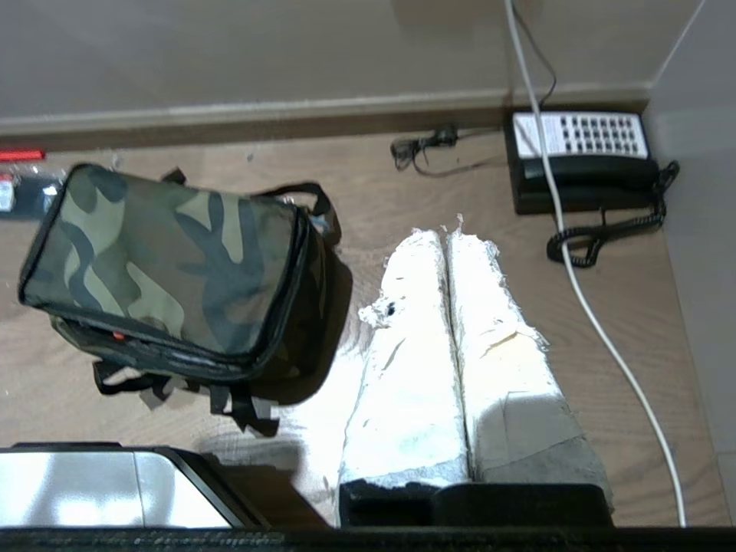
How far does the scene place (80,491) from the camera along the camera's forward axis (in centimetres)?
43.3

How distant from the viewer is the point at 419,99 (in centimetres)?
76.4

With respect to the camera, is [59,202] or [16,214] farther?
[16,214]

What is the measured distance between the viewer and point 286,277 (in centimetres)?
57.4

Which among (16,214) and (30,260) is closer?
(30,260)

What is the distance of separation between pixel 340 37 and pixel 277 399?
1.629ft

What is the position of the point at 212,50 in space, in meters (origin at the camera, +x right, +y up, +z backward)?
(-0.208, 0.306, -0.689)

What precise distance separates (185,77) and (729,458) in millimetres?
889

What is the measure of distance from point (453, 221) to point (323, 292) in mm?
237

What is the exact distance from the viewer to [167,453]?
438 mm

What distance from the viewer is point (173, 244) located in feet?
1.959

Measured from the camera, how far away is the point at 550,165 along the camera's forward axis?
0.694m

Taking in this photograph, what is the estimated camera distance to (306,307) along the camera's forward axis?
2.028 ft

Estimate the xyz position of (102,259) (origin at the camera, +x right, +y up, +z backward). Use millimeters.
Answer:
(-314, 19, -613)

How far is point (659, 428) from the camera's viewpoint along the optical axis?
0.623 metres

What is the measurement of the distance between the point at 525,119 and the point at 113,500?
701 mm

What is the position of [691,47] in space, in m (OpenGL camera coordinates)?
(0.426, 0.300, -0.621)

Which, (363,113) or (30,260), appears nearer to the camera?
(30,260)

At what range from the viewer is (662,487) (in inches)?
23.60

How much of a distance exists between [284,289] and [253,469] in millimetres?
269

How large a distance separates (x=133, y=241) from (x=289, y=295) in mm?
203
